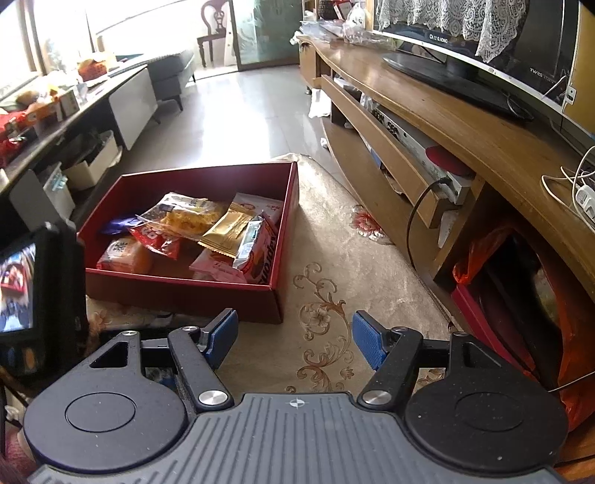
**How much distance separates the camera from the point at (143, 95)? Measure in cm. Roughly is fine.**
About 109 cm from the camera.

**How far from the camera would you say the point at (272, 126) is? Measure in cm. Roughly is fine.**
I'd say 119 cm.

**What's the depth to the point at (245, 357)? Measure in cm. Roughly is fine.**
Close to 25 cm.

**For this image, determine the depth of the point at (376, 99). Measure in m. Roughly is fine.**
The camera is 0.41 m from the point at (376, 99).

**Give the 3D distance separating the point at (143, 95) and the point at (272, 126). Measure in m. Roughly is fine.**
It comes to 0.71 m.

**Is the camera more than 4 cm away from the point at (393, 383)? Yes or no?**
yes

